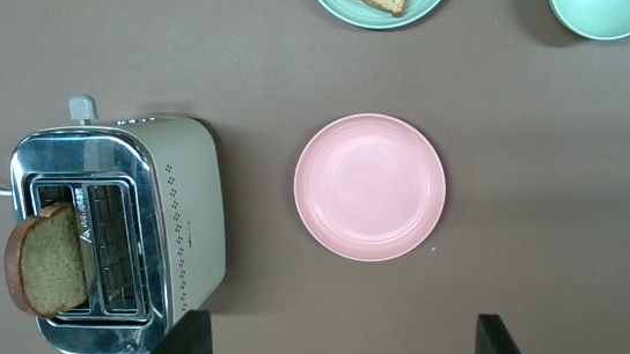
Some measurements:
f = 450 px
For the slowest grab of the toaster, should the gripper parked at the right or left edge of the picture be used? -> Right.
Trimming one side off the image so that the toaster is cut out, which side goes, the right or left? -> Left.
